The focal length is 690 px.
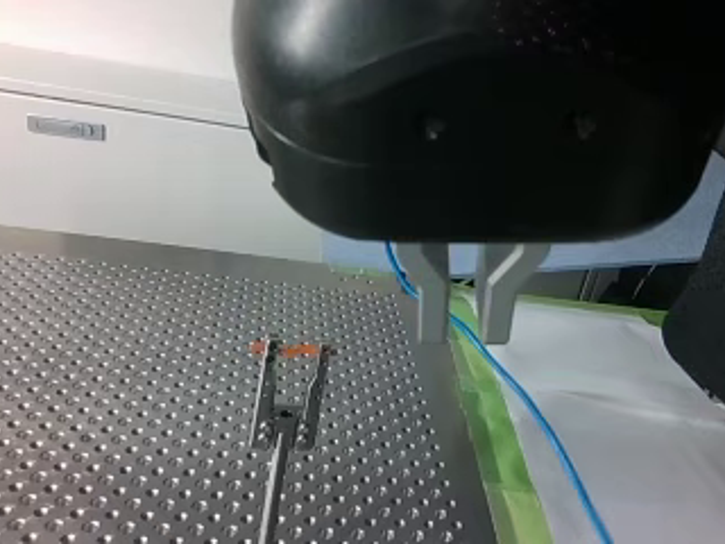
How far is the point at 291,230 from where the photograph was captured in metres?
1.28

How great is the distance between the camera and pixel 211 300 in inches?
27.42

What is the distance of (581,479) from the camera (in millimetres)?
540

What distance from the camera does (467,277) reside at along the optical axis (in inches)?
33.04

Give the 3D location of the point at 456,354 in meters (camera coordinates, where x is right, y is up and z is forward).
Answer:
(0.093, -0.082, 0.676)

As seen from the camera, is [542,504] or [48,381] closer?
[542,504]

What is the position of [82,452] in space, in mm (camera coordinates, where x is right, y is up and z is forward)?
(-187, -121, 475)

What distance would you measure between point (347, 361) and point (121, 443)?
0.21m

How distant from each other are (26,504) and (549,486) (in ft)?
1.18

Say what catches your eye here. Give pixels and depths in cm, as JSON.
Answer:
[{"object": "forked post", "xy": [286, 409], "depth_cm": 35.2}, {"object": "white sheet", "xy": [660, 452], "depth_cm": 61.1}]

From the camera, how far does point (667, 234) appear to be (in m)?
0.89

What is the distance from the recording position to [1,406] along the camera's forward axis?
0.50 metres

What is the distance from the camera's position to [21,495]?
433 millimetres

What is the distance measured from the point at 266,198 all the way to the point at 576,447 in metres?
0.82

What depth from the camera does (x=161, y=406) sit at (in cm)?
53.3

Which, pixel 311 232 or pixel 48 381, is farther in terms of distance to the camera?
pixel 311 232

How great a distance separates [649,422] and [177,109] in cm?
89.0

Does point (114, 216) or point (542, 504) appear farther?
point (114, 216)
